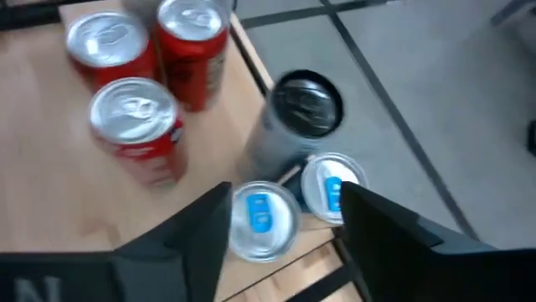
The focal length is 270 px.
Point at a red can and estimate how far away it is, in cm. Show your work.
Location: (193, 28)
Edges: (162, 55), (224, 55)
Apparent size = 224 − 162 = 62 px
Real size ≈ 5.4 cm
Depth = focal length × real size / apparent size = 270 × 5.4 / 62 = 23.5 cm
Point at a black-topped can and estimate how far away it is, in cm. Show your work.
Location: (302, 113)
Edges: (263, 108), (310, 154)
Apparent size = √((310 − 263)² + (154 − 108)²) = 66 px
Real size ≈ 4.6 cm
Depth = focal length × real size / apparent size = 270 × 4.6 / 66 = 18.8 cm
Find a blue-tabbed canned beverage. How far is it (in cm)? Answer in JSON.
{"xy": [313, 179], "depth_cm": 19.4}
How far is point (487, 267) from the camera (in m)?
0.045
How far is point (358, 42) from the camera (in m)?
1.697
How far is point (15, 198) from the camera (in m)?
0.299
